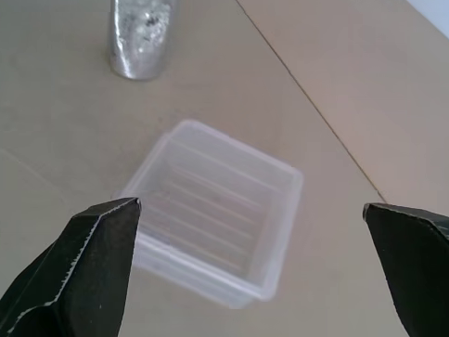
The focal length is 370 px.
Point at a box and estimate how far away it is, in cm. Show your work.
Pixel: (215, 211)
Edges: (131, 178), (287, 247)
Span in pixels = sqrt((287 - 131)^2 + (247 - 178)^2) = 171 px
Actual span: about 12.6 cm
Depth = focal length * actual span / span in pixels = 370 * 12.6 / 171 = 27.3 cm
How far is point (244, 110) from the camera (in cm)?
36.2
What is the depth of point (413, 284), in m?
0.081
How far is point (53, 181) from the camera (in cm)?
25.5
